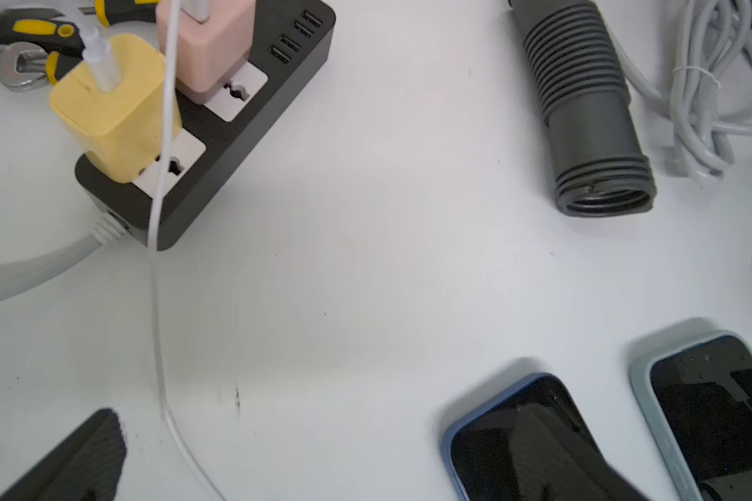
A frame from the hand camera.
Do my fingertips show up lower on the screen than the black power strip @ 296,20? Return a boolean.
True.
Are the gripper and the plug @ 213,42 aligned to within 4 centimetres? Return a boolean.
False
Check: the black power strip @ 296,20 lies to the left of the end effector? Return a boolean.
True
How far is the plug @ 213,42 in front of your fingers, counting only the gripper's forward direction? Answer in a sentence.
Counting only the direction the gripper points, the plug @ 213,42 is ahead of the jaw tips by 11.3 centimetres.
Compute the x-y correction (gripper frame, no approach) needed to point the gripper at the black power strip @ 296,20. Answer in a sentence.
To center the black power strip @ 296,20 on the tool axis, the gripper moves 1.3 centimetres to the left and 6.5 centimetres up.
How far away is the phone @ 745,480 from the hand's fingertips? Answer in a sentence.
The distance from the fingertips to the phone @ 745,480 is 23.8 centimetres.
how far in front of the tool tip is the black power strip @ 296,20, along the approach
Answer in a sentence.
For the fingertips to be even with the black power strip @ 296,20, the arm must advance 18.3 centimetres.
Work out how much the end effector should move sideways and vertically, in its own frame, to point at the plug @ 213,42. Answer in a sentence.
The in-plane displacement from the gripper axis to the plug @ 213,42 amounts to 4.3 centimetres to the left and 6.4 centimetres up.
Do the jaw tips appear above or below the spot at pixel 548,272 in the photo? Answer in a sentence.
In the photo, the jaw tips are below the spot at pixel 548,272.
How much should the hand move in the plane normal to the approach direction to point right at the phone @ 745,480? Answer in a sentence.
The sideways and vertical offset from the gripper's axis to the phone @ 745,480 is 20.2 centimetres to the right and 11.4 centimetres down.
